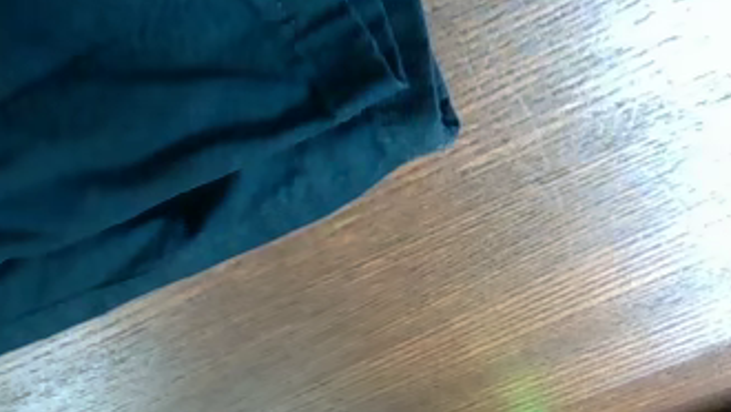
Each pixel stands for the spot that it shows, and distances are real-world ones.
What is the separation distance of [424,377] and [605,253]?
0.064 meters

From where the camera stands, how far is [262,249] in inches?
7.57

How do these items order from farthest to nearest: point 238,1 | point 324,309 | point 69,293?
point 324,309
point 69,293
point 238,1

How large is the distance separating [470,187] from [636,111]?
42 mm

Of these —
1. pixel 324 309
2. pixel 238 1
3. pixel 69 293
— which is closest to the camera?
pixel 238 1

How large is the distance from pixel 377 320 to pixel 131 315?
0.235 ft

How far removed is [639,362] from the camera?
0.755 feet

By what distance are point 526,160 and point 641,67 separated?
3.2cm

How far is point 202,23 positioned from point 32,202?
0.059 meters

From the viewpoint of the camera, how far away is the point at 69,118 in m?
0.156

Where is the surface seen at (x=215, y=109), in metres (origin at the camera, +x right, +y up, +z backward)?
(-0.034, 0.022, -0.159)

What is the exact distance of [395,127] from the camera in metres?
0.168

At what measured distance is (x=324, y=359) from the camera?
0.715ft

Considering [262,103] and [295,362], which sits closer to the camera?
[262,103]

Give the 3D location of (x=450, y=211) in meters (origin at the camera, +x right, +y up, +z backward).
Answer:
(0.021, -0.002, -0.193)

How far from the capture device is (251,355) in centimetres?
21.4

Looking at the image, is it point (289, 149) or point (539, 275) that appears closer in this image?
point (289, 149)

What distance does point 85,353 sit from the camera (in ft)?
0.680

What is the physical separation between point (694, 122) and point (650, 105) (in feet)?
0.042

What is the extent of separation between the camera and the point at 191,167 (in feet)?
0.533

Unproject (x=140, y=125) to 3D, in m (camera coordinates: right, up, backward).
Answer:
(-0.051, 0.018, -0.158)

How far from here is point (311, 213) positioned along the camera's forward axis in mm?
180

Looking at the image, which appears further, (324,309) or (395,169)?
(324,309)
